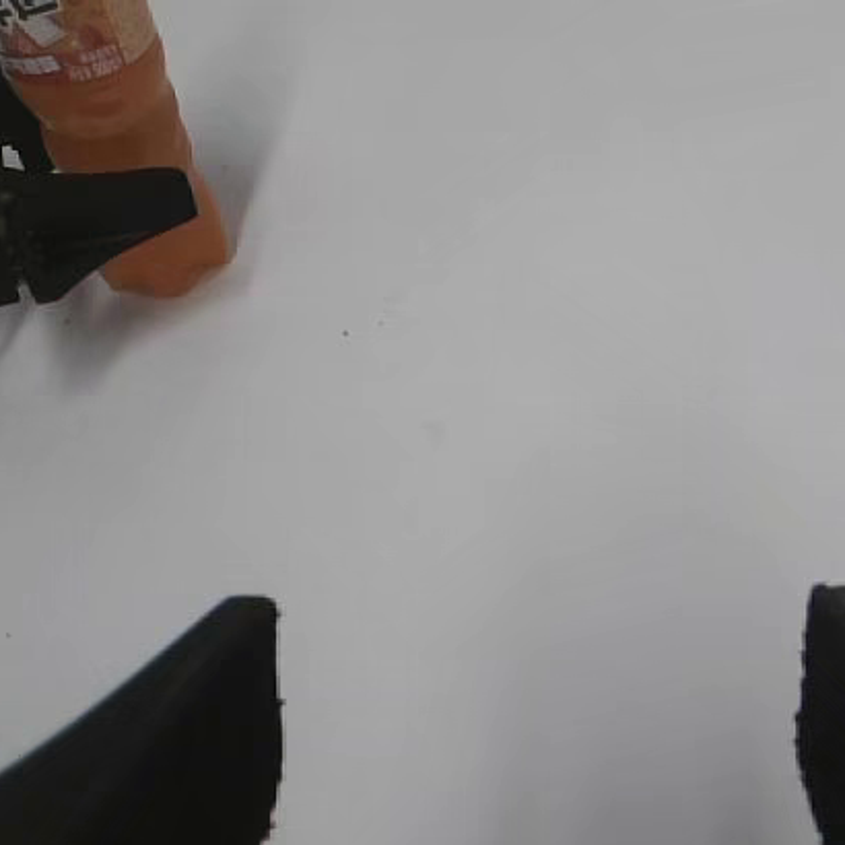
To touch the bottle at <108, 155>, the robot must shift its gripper 17.0 cm to the left, 1.3 cm up and 32.9 cm forward.
